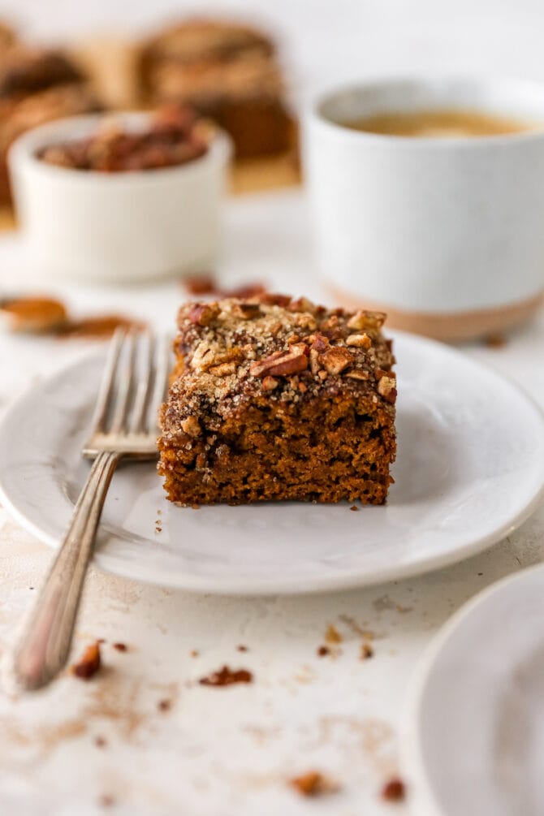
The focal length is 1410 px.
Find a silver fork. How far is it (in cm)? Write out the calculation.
Position in the image: (106, 452)
Edge pixels: (28, 689), (150, 334)
Size in pixels = √((150 − 28)² + (689 − 334)²) = 375 px
Physical size ≈ 9.2 cm
Depth = focal length × physical size ÷ size in pixels = 1410 × 9.2 ÷ 375 = 34.6 cm
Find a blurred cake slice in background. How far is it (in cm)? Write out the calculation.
Position in the image: (221, 82)
Edge pixels: (153, 37), (293, 129)
Size in pixels = √((293 − 153)² + (129 − 37)²) = 168 px
Physical size ≈ 7.3 cm
Depth = focal length × physical size ÷ size in pixels = 1410 × 7.3 ÷ 168 = 61.3 cm
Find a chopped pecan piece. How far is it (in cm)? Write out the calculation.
Position in the image: (281, 364)
Edge pixels: (249, 370), (307, 358)
Size in pixels = √((307 − 249)² + (370 − 358)²) = 59 px
Physical size ≈ 1.4 cm
Depth = focal length × physical size ÷ size in pixels = 1410 × 1.4 ÷ 59 = 33.5 cm
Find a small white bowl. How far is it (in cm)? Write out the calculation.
Position in the image: (118, 209)
Edge pixels: (15, 196), (218, 221)
Size in pixels = √((218 − 15)² + (221 − 196)²) = 205 px
Physical size ≈ 7.3 cm
Depth = focal length × physical size ÷ size in pixels = 1410 × 7.3 ÷ 205 = 50.2 cm
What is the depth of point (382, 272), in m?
0.435
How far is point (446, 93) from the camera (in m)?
0.469
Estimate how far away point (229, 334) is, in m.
0.354
